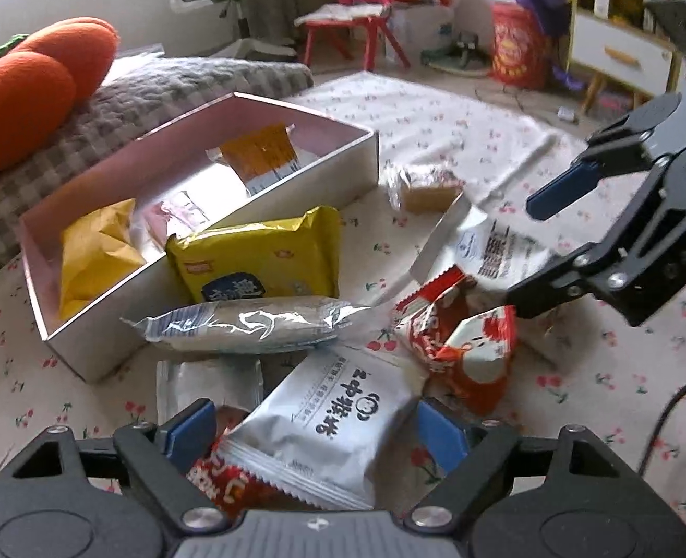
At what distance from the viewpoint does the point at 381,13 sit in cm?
127.9

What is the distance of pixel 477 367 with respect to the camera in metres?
0.147

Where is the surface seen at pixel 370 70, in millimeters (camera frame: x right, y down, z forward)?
(115, -803, 1341)

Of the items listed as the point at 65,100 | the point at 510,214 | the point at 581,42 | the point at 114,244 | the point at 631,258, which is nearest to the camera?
the point at 631,258

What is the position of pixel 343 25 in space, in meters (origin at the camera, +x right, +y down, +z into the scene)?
(0.020, -0.968, 1.251)

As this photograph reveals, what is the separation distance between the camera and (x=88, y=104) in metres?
0.363

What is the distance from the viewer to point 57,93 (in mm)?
275

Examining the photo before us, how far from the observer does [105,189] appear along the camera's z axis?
30.7 centimetres

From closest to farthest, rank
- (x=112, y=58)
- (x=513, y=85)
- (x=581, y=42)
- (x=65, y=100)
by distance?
1. (x=65, y=100)
2. (x=112, y=58)
3. (x=581, y=42)
4. (x=513, y=85)

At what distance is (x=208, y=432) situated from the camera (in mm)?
119

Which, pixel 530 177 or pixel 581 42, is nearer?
pixel 530 177

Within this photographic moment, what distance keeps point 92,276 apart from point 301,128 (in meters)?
0.211

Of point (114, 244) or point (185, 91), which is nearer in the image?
point (114, 244)

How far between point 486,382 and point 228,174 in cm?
27.6

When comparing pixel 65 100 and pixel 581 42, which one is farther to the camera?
pixel 581 42

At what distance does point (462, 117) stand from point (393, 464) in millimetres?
363

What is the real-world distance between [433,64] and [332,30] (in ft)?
1.710

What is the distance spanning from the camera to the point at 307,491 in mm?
124

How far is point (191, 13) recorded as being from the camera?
68.66 inches

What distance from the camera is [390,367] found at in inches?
6.49

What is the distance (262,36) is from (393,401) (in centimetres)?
216.7

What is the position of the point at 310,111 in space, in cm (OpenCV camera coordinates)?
(-2.5, -13.9, 30.2)

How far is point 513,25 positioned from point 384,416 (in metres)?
1.575
